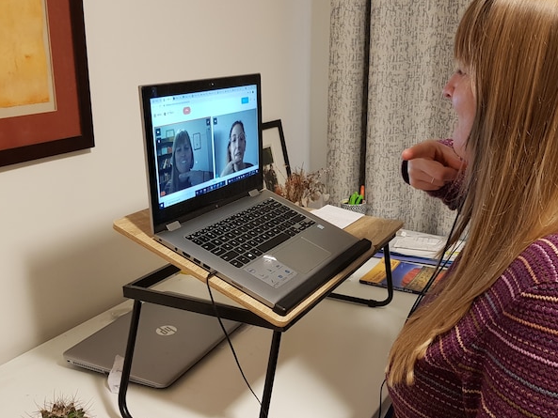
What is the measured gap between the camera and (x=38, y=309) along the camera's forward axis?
120cm

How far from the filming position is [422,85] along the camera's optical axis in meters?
1.73

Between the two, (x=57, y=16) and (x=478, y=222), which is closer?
(x=478, y=222)

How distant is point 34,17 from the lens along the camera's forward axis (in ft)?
3.61

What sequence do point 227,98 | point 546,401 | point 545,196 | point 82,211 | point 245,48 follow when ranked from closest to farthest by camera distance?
1. point 546,401
2. point 545,196
3. point 227,98
4. point 82,211
5. point 245,48

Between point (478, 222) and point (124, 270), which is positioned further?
point (124, 270)

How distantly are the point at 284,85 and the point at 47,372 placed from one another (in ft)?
3.64

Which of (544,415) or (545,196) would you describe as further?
(545,196)

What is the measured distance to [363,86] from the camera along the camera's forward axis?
1819 mm

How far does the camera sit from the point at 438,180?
1.23 meters

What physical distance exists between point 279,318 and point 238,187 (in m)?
0.37

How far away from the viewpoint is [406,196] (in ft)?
5.97

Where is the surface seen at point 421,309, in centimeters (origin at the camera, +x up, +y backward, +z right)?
(-15, -86, 21)

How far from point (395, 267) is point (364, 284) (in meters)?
0.14

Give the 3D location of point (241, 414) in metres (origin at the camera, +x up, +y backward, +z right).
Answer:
(-0.34, -0.98, -0.06)

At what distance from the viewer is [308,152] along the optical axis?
2047mm

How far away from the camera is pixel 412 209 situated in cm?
183

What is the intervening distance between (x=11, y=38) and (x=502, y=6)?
81 cm

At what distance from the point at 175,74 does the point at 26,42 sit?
0.40m

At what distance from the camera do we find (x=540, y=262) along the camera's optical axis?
647 mm

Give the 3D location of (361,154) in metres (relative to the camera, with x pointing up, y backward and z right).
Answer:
(0.17, -1.89, 0.26)

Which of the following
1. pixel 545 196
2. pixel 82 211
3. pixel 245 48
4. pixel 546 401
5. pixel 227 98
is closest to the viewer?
pixel 546 401

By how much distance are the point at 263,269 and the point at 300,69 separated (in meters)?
1.16
